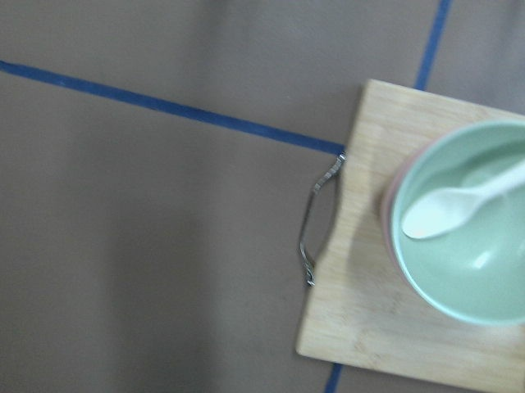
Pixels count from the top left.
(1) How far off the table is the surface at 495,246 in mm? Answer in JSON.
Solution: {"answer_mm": 31}
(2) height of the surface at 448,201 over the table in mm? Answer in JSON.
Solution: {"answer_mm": 44}
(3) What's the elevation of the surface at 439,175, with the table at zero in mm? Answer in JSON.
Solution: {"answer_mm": 34}
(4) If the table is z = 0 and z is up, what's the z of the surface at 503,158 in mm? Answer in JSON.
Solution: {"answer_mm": 47}
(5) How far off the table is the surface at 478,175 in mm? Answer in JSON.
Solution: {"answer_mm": 37}
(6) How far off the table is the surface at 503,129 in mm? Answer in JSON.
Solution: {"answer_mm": 70}
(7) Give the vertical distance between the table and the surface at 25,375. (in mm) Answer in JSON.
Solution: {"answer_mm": 0}
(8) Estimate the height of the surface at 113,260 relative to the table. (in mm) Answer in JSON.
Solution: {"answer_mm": 0}
